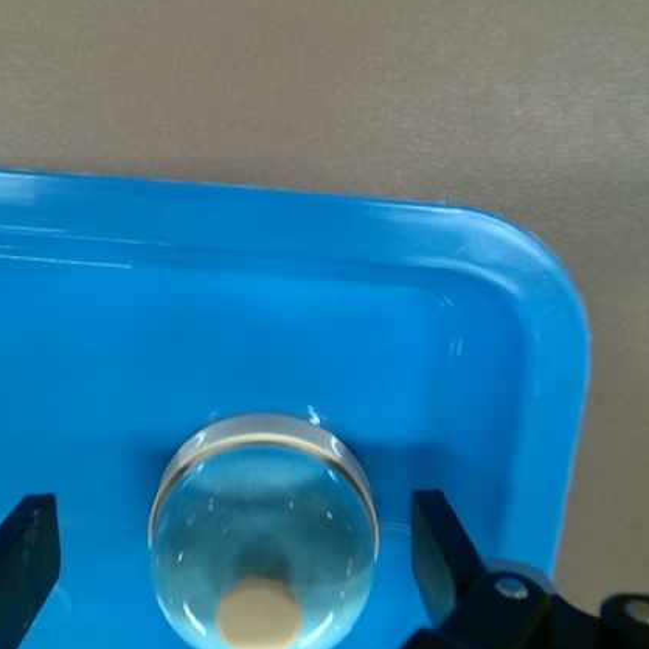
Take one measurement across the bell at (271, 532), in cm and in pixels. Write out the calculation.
Physical size ≈ 6.1 cm
Edges: (148, 532), (379, 532)
Apparent size = 379 − 148 = 231 px
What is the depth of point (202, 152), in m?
0.16
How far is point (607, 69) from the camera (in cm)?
15.7
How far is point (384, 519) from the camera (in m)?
0.18
